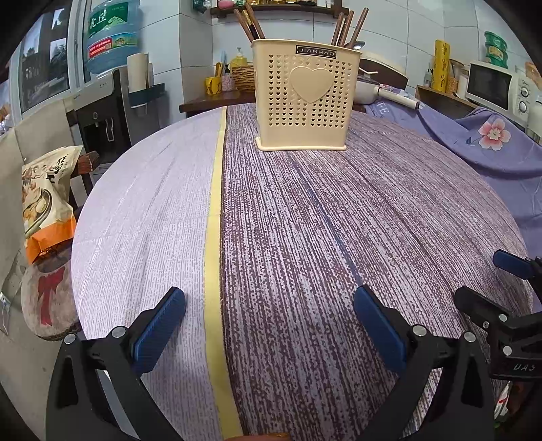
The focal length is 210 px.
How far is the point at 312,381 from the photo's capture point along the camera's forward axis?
79mm

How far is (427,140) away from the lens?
1.321 ft

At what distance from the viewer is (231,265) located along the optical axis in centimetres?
13.2

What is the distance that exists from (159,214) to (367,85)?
33.45 inches

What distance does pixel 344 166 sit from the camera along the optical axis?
0.240m

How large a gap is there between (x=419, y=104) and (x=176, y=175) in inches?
34.12

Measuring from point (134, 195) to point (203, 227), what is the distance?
0.114 m

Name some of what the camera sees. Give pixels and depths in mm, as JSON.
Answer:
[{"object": "cream holder", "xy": [305, 95], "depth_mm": 219}]

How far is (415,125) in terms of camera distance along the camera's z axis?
1.921 feet

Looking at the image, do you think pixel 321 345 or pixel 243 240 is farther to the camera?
pixel 243 240

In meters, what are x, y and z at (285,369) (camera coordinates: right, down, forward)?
(0.007, 0.068, 0.084)

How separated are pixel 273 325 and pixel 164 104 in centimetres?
106.7

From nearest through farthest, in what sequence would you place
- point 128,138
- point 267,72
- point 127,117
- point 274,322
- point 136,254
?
point 274,322 < point 136,254 < point 267,72 < point 127,117 < point 128,138

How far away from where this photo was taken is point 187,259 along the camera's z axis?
0.134m

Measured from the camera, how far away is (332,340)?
9.5 centimetres

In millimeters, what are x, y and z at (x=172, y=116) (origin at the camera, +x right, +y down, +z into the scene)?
(-475, -541, 824)

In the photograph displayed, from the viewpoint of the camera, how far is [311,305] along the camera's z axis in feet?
0.365
